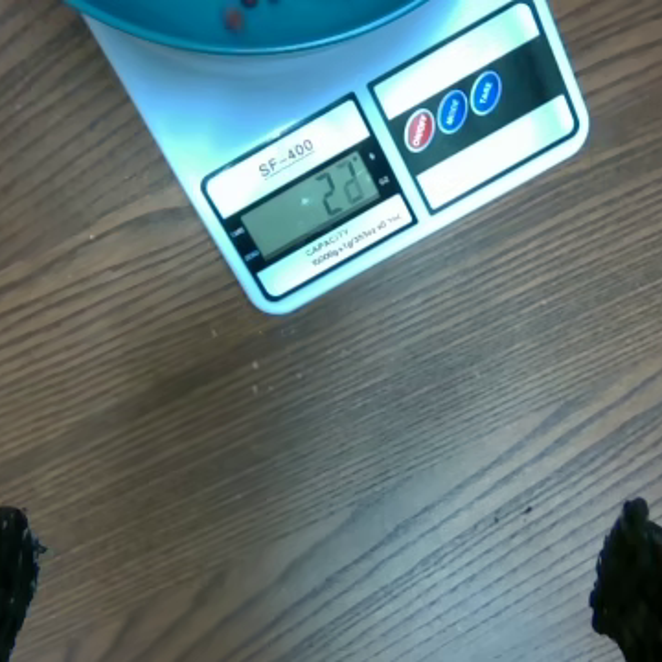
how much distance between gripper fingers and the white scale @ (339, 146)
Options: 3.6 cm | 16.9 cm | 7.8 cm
16.9 cm
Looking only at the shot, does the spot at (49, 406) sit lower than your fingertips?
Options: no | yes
no
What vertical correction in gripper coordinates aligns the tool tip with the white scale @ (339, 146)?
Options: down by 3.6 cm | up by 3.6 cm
up by 3.6 cm
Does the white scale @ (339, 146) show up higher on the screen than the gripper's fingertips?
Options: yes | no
yes
